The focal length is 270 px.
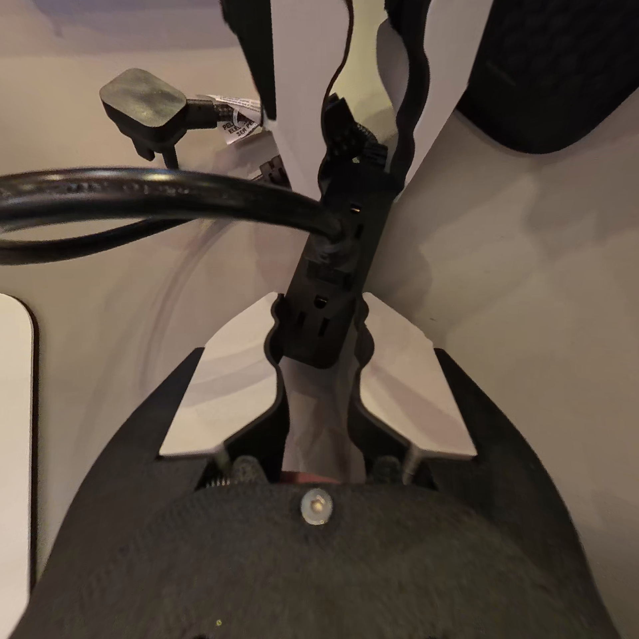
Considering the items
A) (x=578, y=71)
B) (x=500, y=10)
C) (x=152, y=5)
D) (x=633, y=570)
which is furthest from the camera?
(x=152, y=5)

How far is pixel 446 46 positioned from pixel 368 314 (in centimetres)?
10.2

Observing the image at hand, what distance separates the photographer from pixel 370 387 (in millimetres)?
77

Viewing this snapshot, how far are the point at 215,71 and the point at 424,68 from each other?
6.54 inches

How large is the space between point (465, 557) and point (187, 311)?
6.65 inches

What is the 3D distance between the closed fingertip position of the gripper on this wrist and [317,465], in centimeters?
9.6

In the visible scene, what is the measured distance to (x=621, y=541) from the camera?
0.148m

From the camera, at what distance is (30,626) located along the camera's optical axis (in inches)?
1.56

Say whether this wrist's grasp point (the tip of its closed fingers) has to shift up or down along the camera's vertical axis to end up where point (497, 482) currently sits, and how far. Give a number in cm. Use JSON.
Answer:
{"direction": "down", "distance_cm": 4.5}

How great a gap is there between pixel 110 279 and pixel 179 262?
4.4cm

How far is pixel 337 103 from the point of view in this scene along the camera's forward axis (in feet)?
0.498

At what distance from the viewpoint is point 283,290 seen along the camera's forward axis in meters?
0.170

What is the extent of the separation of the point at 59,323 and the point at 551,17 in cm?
37.1

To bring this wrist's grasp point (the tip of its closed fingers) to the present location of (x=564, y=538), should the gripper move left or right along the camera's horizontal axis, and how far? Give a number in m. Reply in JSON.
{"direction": "right", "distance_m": 0.044}

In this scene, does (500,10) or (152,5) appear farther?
(152,5)

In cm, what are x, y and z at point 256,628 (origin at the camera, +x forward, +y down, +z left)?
(3.7, 4.2, 0.9)

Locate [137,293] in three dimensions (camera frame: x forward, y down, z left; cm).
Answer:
(16.9, -1.6, 11.5)

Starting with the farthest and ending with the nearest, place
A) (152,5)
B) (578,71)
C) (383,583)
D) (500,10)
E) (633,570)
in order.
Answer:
(152,5) → (578,71) → (633,570) → (500,10) → (383,583)

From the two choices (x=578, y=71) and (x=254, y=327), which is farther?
(x=578, y=71)

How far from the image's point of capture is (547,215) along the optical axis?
176mm

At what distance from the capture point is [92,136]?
0.185 meters

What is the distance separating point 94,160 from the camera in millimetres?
182

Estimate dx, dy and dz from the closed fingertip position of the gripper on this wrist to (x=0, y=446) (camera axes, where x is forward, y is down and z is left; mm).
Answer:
(9, 83, 180)

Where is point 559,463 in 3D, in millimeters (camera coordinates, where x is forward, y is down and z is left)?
(154, 83, -138)

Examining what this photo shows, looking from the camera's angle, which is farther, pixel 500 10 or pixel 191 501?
pixel 500 10

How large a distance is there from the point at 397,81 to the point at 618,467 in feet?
0.797

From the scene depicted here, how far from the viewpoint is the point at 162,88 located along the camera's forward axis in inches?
5.65
